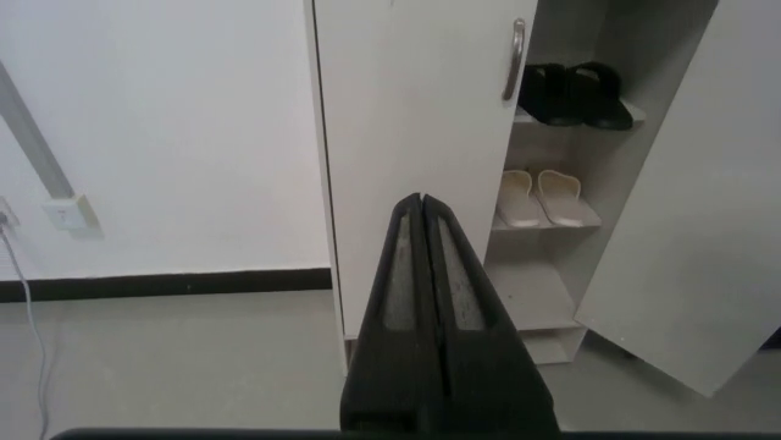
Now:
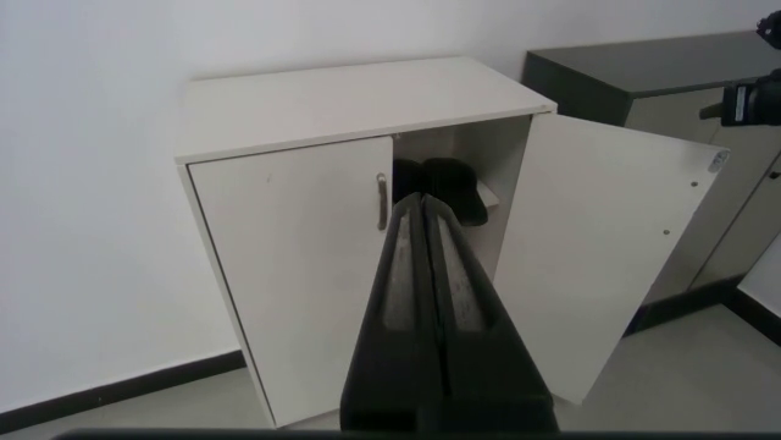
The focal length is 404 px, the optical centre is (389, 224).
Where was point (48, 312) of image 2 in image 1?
[156, 184]
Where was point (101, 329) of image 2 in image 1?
[198, 214]
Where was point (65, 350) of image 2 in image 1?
[164, 229]
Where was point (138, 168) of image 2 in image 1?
[257, 37]
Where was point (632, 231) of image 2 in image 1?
out of view
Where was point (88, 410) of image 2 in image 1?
[175, 298]
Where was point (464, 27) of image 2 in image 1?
out of view
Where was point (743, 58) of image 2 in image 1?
out of view
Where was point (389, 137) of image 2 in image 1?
out of view
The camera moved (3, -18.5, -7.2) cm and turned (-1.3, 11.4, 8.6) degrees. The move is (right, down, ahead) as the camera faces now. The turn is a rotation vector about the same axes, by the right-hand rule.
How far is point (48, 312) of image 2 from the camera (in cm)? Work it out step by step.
Same point in image 1: (156, 184)
Lens distortion: small
With the camera's turn undone = (156, 184) rotated by (1.3, -11.4, -8.6) degrees = (28, 215)
Disparity in y = 215 - 312 = -97 px
Pixels from centre = 215 - 224 = -9 px
Depth = (focal length × move down - pixels from centre × move ahead) / disparity = (404 × (-18.5) - (-9) × (-7.2)) / (-97) = (-7474 - 64.8) / (-97) = -7538.8 / (-97) = 77.7 cm
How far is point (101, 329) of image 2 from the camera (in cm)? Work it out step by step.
Same point in image 1: (198, 214)
Lens distortion: small
With the camera's turn undone = (198, 214) rotated by (1.3, -11.4, -8.6) degrees = (88, 242)
Disparity in y = 242 - 329 = -87 px
Pixels from centre = 242 - 224 = 18 px
Depth = (focal length × move down - pixels from centre × move ahead) / disparity = (404 × (-18.5) - 18 × (-7.2)) / (-87) = (-7474 - (-129.6)) / (-87) = -7344.4 / (-87) = 84.4 cm
